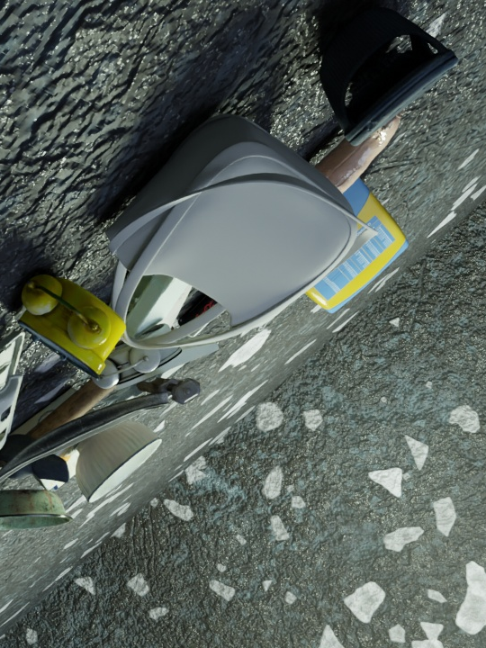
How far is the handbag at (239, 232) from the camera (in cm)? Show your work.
Edge pixels: (123, 342), (322, 173)
Actual size across the line of sight: about 22.3 cm
Size in the image = sqrt((322 - 123)^2 + (342 - 173)^2) = 261 px
Focal length: about 830 px
Depth = focal length * actual size / size in the image = 830 * 22.3 / 261 = 70.9 cm
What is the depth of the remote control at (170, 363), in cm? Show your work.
Edge pixels: (116, 368), (216, 343)
Actual size across the line of sight: about 13.0 cm
Size in the image = sqrt((216 - 116)^2 + (368 - 343)^2) = 103 px
Depth = focal length * actual size / size in the image = 830 * 13.0 / 103 = 104.8 cm
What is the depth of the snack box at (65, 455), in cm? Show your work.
Edge pixels: (103, 394), (46, 489)
Actual size across the line of sight: about 14.6 cm
Size in the image = sqrt((103 - 46)^2 + (489 - 394)^2) = 111 px
Depth = focal length * actual size / size in the image = 830 * 14.6 / 111 = 109.2 cm
